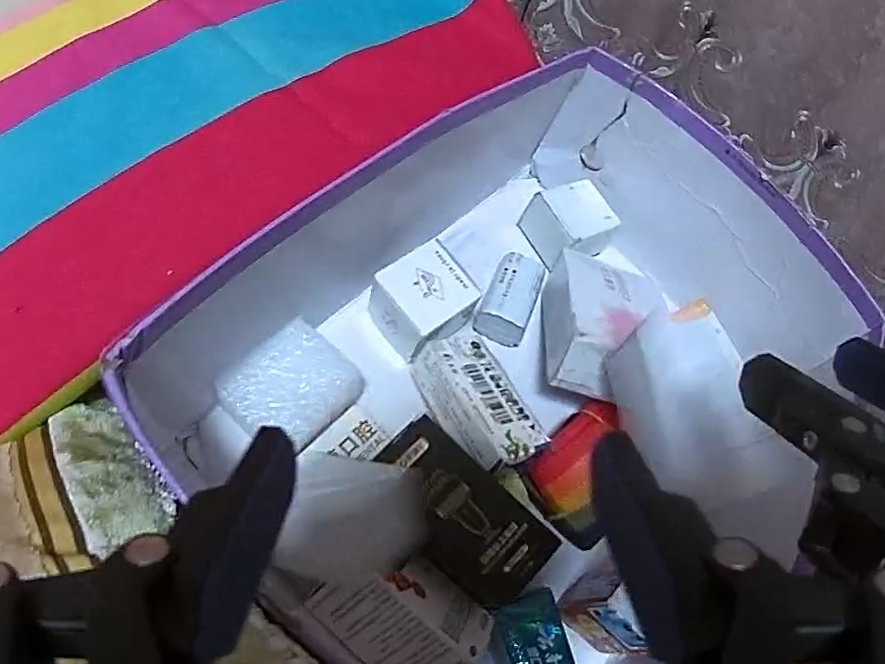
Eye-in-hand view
Q: I need the width of the white carton seen at [423, 296]. I need it in cm. Roughly is fine. Just the number.
A: 5
Q: Work out how far the white carton seen at [423, 296] is from the striped cloth seen at [83, 2]. I need it in cm. Roughly is fine. Just the number.
A: 27
